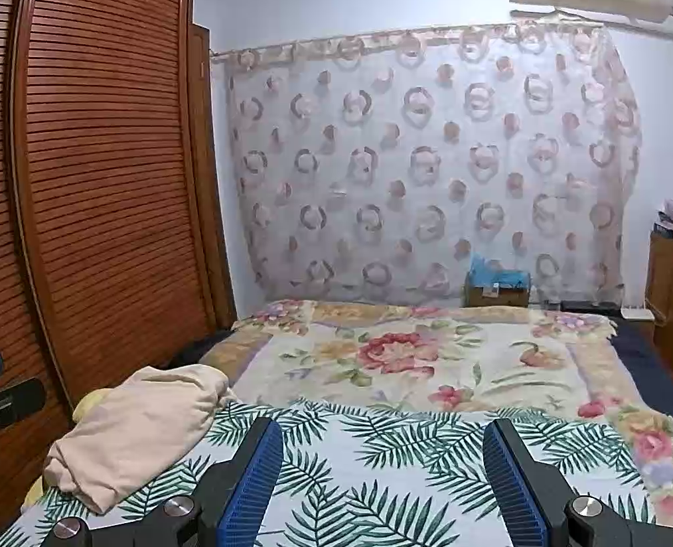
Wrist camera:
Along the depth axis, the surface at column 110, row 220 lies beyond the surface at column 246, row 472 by 94.3 cm.
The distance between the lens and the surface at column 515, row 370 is 101.7 cm.
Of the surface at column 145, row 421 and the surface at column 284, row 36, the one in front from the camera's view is the surface at column 145, row 421.
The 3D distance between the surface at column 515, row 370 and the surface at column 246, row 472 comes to 107.1 cm.
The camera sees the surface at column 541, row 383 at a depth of 93.2 cm.
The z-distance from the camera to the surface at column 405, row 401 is 93.3 cm.
